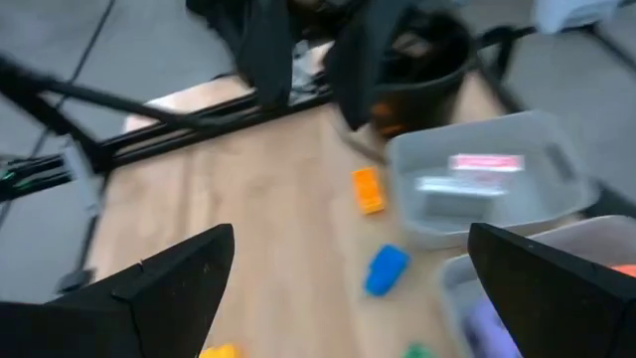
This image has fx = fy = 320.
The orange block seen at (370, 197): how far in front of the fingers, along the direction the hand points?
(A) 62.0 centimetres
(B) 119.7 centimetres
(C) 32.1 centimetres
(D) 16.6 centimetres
C
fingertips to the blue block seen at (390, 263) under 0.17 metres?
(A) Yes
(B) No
B
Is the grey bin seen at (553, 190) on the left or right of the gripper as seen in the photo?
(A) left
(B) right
B
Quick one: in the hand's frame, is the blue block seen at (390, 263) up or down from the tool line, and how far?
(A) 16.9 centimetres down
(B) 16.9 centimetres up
A
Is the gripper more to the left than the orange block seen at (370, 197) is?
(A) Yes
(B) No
A
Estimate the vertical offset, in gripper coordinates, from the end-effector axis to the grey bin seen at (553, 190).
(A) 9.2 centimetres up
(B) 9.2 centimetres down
B
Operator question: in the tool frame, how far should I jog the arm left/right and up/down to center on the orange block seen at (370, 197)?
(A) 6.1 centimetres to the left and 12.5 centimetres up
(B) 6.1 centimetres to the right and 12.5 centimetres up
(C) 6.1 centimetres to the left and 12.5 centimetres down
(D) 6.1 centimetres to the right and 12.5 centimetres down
D
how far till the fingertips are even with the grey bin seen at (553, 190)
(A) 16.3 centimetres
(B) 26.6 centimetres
B
